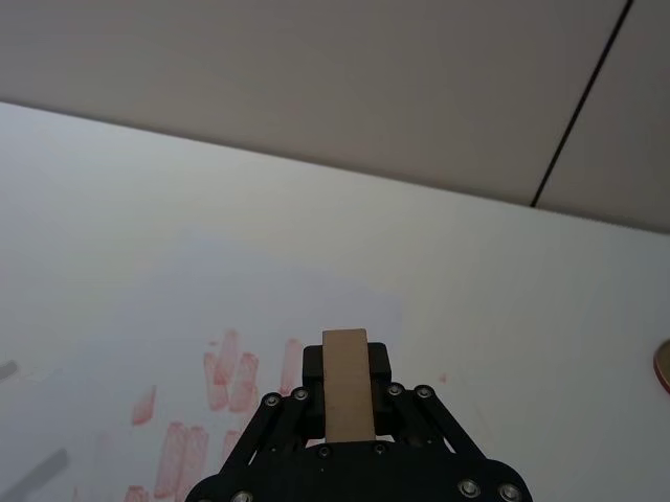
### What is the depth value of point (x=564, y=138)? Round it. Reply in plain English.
Judging by eye, point (x=564, y=138) is 14 inches from the camera.

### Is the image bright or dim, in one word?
Dim

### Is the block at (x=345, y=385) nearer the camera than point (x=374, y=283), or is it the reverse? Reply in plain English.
Of the block at (x=345, y=385) and point (x=374, y=283), the camera is closer to the block at (x=345, y=385).

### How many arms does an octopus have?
Eight arms

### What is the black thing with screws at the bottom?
A robot gripper

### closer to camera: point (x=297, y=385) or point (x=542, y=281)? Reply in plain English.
Depth-wise, of point (x=297, y=385) and point (x=542, y=281), the nearer is point (x=297, y=385).

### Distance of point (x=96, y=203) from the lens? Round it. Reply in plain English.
The estimated depth of point (x=96, y=203) from the camera is 16 inches.

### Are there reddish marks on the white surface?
Yes, there are several

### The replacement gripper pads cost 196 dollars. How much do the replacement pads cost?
196 dollars

